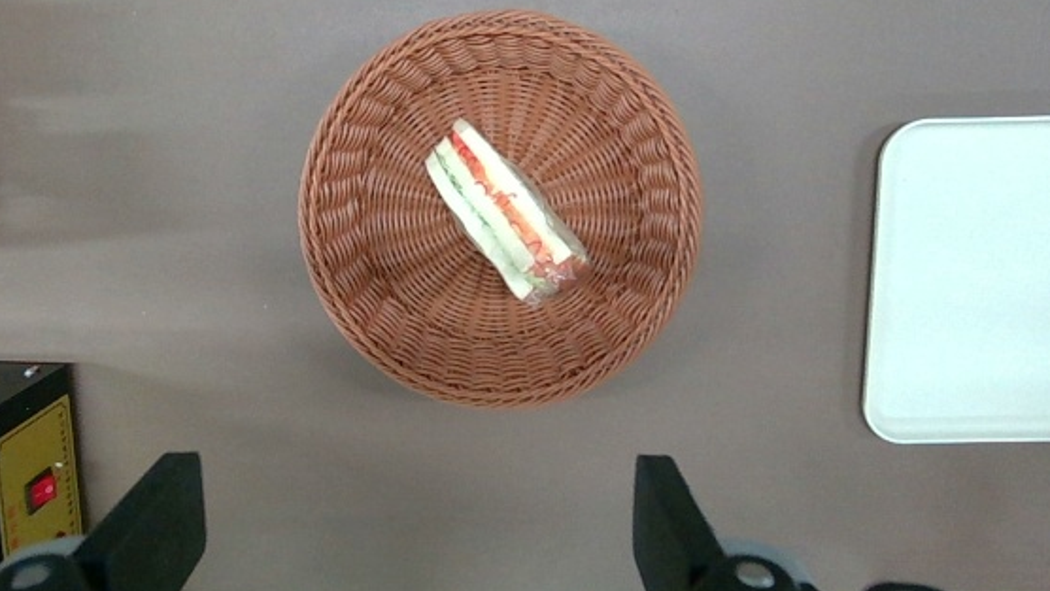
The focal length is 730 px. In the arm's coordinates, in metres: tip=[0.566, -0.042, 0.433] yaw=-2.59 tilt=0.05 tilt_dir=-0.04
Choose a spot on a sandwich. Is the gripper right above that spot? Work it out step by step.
Sandwich: pixel (505, 212)
Spot straight below the gripper: (480, 239)
Gap right in the picture ≈ 0.017 m
Gap up in the picture ≈ 0.019 m
Picture right, in the arm's axes = (cos(yaw), sin(yaw)) = (cos(-2.59), sin(-2.59)) = (-0.852, -0.524)
Picture up, in the arm's axes = (-sin(yaw), cos(yaw)) = (0.524, -0.852)
Move = gap right * picture right + gap up * picture up = 0.017 * (-0.852, -0.524) + 0.019 * (0.524, -0.852) = (-0.005, -0.025) m
Goal = tip + move = (0.566, -0.042) + (-0.005, -0.025) = (0.561, -0.067) m
Length of the move = sqrt((-0.005)^2 + (-0.025)^2) = 0.025 m
Lined up (within 0.02 m)? 0.025 >= 0.02, so no
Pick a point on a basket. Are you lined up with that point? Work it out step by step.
Basket: pixel (363, 276)
Spot straight below the gripper: (480, 239)
Gap right in the picture ≈ -0.095 m
Gap up in the picture ≈ -0.040 m
Picture right, in the arm's axes = (cos(yaw), sin(yaw)) = (cos(-2.59), sin(-2.59)) = (-0.852, -0.524)
Picture up, in the arm's axes = (-sin(yaw), cos(yaw)) = (0.524, -0.852)
Move = gap right * picture right + gap up * picture up = -0.095 * (-0.852, -0.524) + (-0.040) * (0.524, -0.852) = (0.060, 0.084) m
Goal = tip + move = (0.566, -0.042) + (0.060, 0.084) = (0.626, 0.042) m
Length of the move = sqrt(0.060^2 + 0.084^2) = 0.103 m
Lined up (within 0.02 m)? 0.103 >= 0.02, so no
